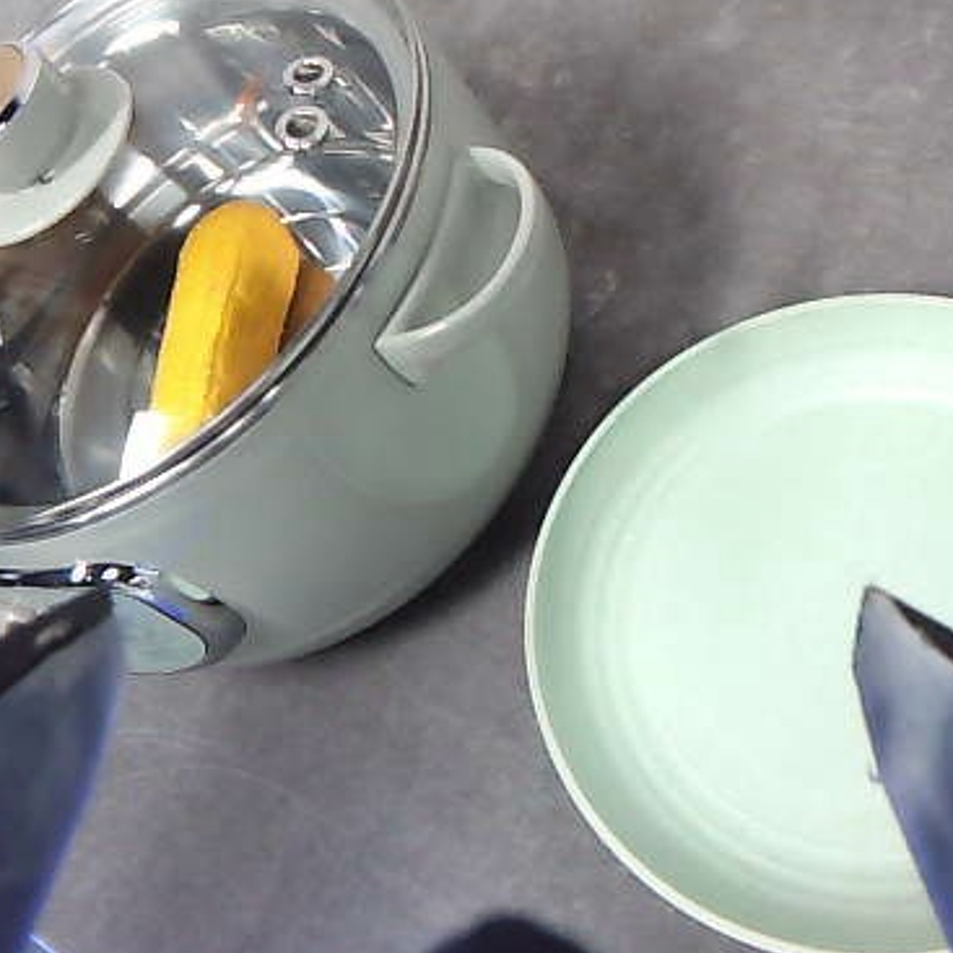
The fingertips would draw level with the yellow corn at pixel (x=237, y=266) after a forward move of 30 centimeters.
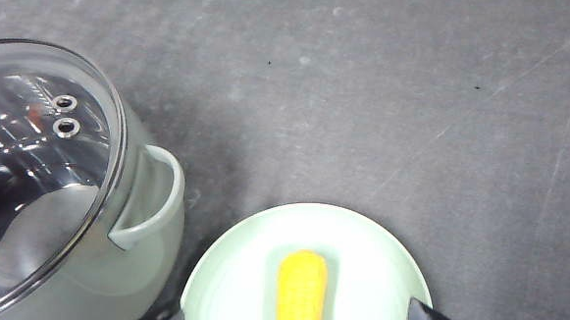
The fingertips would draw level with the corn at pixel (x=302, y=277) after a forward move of 19 centimeters.
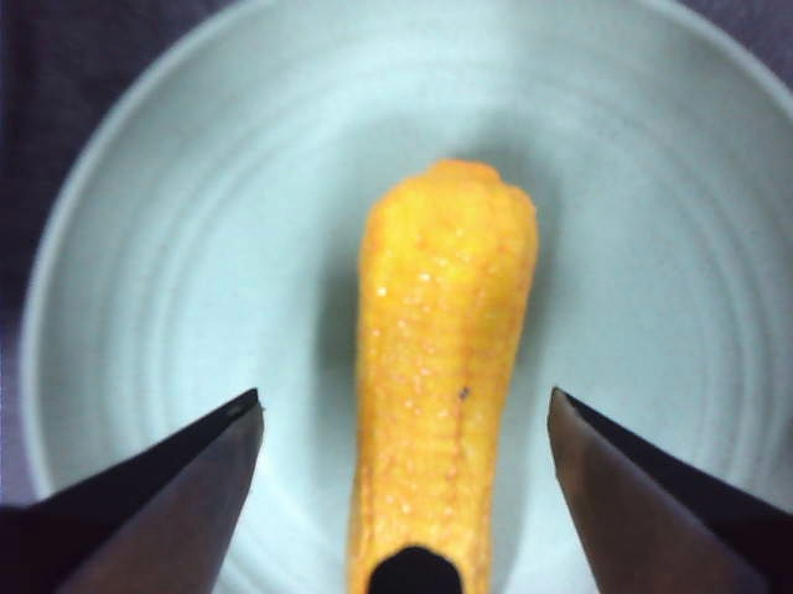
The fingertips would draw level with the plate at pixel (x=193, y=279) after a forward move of 3 centimeters.
